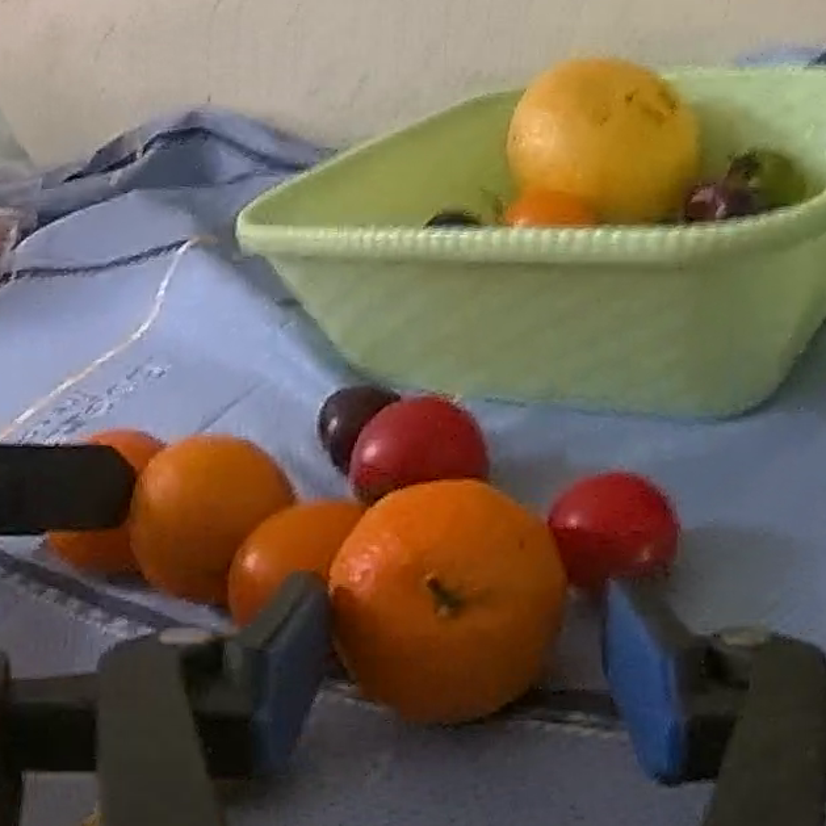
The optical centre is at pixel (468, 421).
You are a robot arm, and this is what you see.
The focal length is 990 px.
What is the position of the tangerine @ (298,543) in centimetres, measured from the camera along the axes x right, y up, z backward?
(-3.0, -3.4, -18.6)
